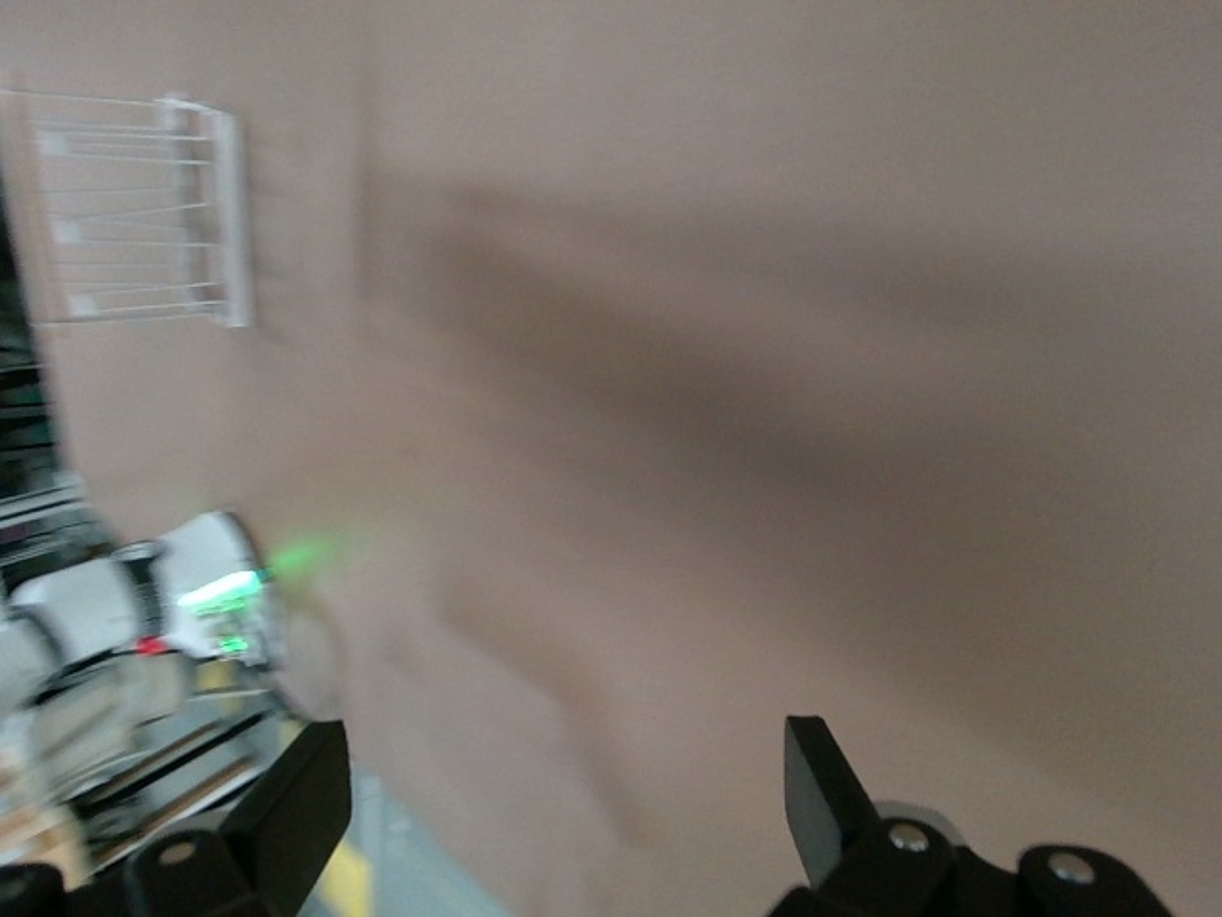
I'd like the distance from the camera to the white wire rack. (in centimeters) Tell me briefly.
Measured from the camera, the white wire rack is 87.8 cm away.
